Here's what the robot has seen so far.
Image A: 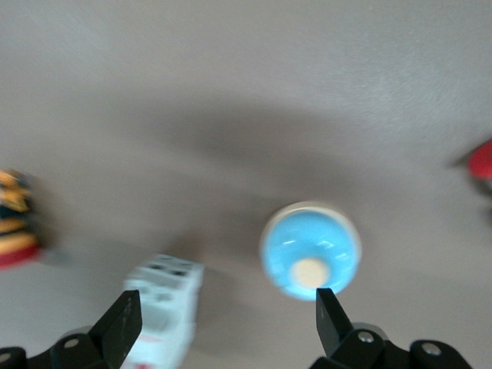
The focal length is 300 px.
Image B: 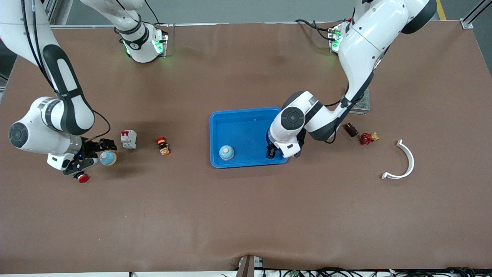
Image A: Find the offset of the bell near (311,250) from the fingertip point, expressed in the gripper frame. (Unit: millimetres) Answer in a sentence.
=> I'd say 48 mm right, 19 mm up and 14 mm forward.
